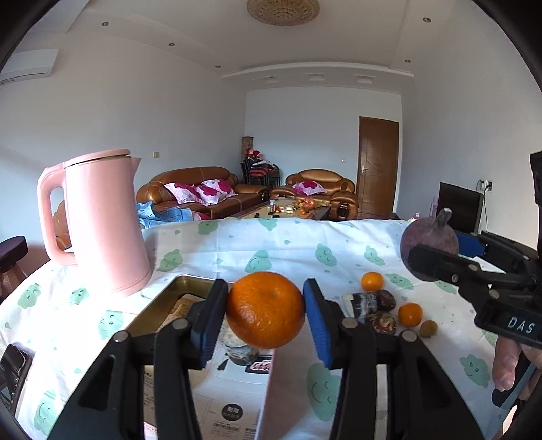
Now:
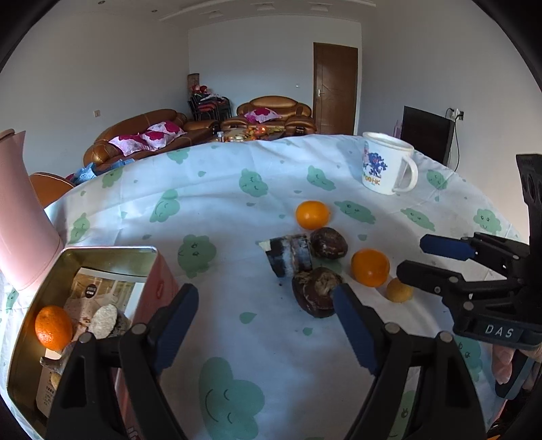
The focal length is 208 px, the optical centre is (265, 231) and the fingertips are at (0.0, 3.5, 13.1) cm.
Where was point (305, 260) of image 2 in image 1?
[373, 307]
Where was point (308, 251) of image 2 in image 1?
[375, 302]
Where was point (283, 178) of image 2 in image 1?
[347, 254]
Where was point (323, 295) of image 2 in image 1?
[385, 326]
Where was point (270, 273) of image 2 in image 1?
[350, 314]
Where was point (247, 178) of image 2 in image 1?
[321, 251]
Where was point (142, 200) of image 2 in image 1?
[237, 253]
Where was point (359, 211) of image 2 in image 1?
[402, 280]
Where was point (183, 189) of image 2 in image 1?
[272, 251]
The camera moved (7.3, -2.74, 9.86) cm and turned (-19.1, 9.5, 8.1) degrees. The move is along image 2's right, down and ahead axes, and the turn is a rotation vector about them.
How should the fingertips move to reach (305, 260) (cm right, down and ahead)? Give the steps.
Same point in image 1: (373, 307)
Lens distortion: too large to triangulate
Depth by eye: about 16.9 cm
Right of the camera = (x - centre x) * depth / focal length = (305 - 265) * 16.9 / 208 = 3.2 cm
Down from the camera = (y - centre y) * depth / focal length = (260 - 231) * 16.9 / 208 = 2.4 cm
Offset = (right, down, depth) - fingertips = (3.2, 2.4, 16.9) - (0.0, 3.5, 13.1) = (3.2, -1.1, 3.8) cm
Between the fingers? no
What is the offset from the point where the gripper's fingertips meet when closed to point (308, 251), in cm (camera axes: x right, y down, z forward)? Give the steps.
Same point in image 1: (375, 302)
Lens distortion: too large to triangulate
Depth by eye: about 16.9 cm
Right of the camera = (x - centre x) * depth / focal length = (308 - 265) * 16.9 / 208 = 3.5 cm
Down from the camera = (y - centre y) * depth / focal length = (251 - 231) * 16.9 / 208 = 1.6 cm
Offset = (right, down, depth) - fingertips = (3.5, 1.6, 16.9) - (0.0, 3.5, 13.1) = (3.5, -1.9, 3.8) cm
Between the fingers? no
